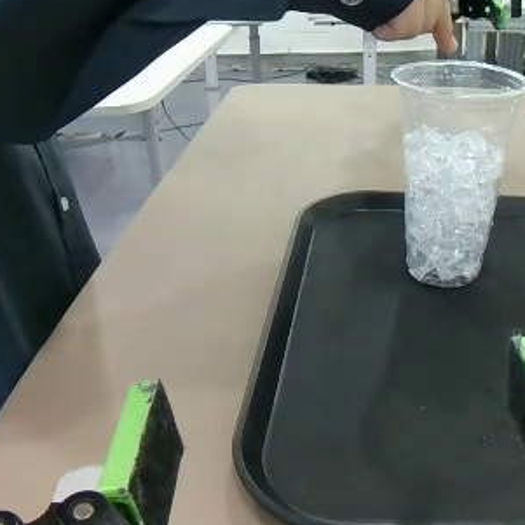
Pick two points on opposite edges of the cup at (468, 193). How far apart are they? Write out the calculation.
Physical span ~ 15.8 cm
Endpoints: (458, 61), (475, 278)
Span in the image = sqrt((475 - 458)**2 + (278 - 61)**2) = 218 px
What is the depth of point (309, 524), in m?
0.26
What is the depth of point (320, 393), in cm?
35.5
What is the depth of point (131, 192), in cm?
252.1
